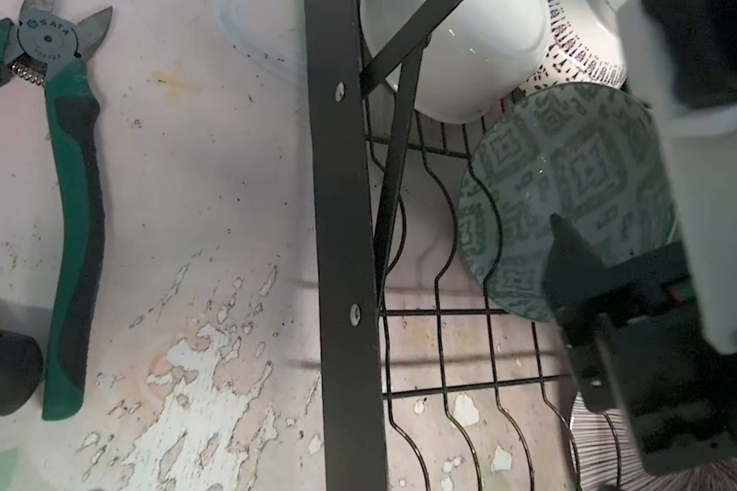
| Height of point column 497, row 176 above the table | 1.0 inches |
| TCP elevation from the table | 5.4 inches |
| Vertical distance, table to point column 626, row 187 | 3.3 inches |
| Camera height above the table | 9.1 inches |
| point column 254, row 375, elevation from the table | 0.0 inches |
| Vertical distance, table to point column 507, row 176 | 1.1 inches |
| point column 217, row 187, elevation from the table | 0.0 inches |
